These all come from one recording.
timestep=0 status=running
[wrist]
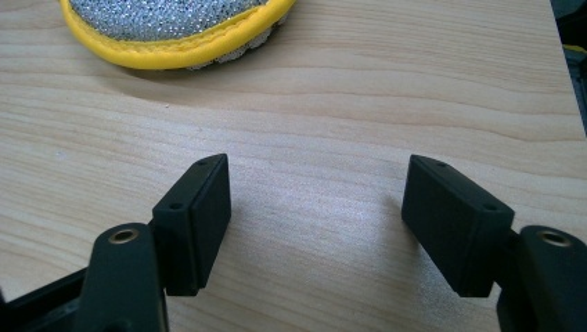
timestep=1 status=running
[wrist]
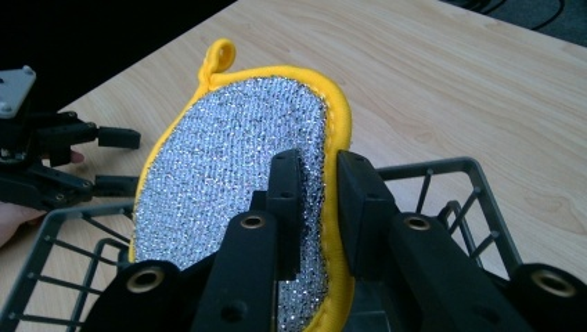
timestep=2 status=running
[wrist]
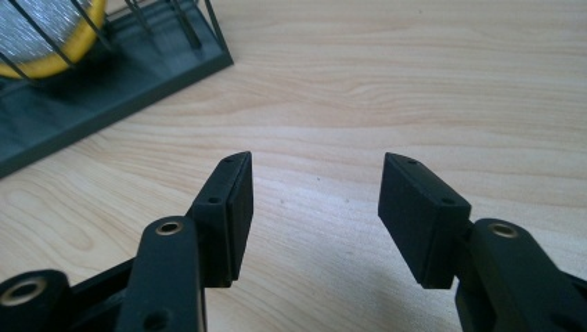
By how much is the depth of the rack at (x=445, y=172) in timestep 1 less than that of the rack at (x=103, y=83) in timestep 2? 9.5 cm.
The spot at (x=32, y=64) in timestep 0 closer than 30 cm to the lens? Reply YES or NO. YES.
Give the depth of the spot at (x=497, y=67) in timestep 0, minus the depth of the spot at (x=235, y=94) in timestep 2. -7.8 cm.
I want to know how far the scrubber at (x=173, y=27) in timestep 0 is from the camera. 11.8 cm.
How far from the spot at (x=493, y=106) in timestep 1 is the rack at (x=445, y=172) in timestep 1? 17.8 cm.
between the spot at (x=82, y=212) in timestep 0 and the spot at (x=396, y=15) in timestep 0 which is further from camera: The spot at (x=396, y=15) in timestep 0.
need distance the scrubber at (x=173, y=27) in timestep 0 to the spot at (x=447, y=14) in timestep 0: 14.0 cm.
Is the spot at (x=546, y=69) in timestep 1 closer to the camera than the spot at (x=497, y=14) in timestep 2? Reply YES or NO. NO.
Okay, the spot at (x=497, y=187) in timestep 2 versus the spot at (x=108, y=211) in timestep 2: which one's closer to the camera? The spot at (x=497, y=187) in timestep 2.
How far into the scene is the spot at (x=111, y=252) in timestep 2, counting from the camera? 16.3 cm.
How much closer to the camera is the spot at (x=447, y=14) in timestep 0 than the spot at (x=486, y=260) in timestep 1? 4.0 cm.
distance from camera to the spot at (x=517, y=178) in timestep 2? 13.8 cm.
